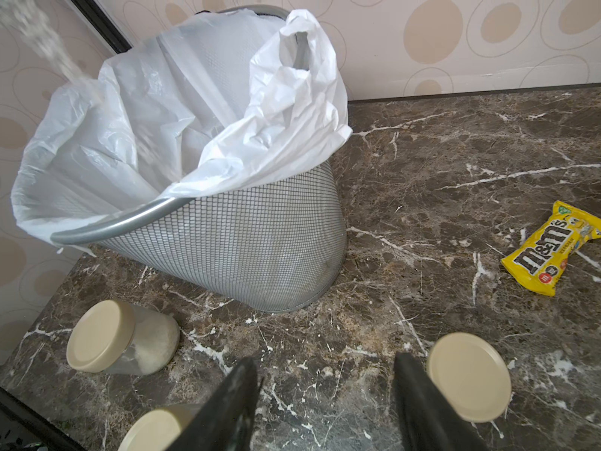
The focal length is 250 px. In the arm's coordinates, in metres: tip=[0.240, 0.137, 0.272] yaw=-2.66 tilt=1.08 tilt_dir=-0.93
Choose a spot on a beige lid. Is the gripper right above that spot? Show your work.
Beige lid: at (159, 426)
Spot straight below the gripper: (386, 394)
Error right in the image ≈ -0.215 m
Error up in the image ≈ -0.029 m
Image right, in the arm's axes = (cos(yaw), sin(yaw)) = (cos(-2.66), sin(-2.66)) = (-0.886, -0.463)
Image up, in the arm's axes = (-sin(yaw), cos(yaw)) = (0.463, -0.886)
Move = error right × image right + error up × image up = -0.215 × (-0.886, -0.463) + (-0.029) × (0.463, -0.886) = (0.177, 0.125) m
Goal = tip + move = (0.240, 0.137) + (0.177, 0.125) = (0.417, 0.262) m
Length of the move = √(0.177² + 0.125²) = 0.217 m
Lined up (within 0.02 m)? 0.217 ≥ 0.02, so no
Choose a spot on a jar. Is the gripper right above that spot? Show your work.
Jar: at (124, 339)
Spot straight below the gripper: (386, 394)
Error right in the image ≈ -0.317 m
Error up in the image ≈ 0.054 m
Image right, in the arm's axes = (cos(yaw), sin(yaw)) = (cos(-2.66), sin(-2.66)) = (-0.886, -0.463)
Image up, in the arm's axes = (-sin(yaw), cos(yaw)) = (0.463, -0.886)
Move = error right × image right + error up × image up = -0.317 × (-0.886, -0.463) + 0.054 × (0.463, -0.886) = (0.306, 0.099) m
Goal = tip + move = (0.240, 0.137) + (0.306, 0.099) = (0.546, 0.236) m
Length of the move = √(0.306² + 0.099²) = 0.322 m
Lined up (within 0.02 m)? 0.322 ≥ 0.02, so no
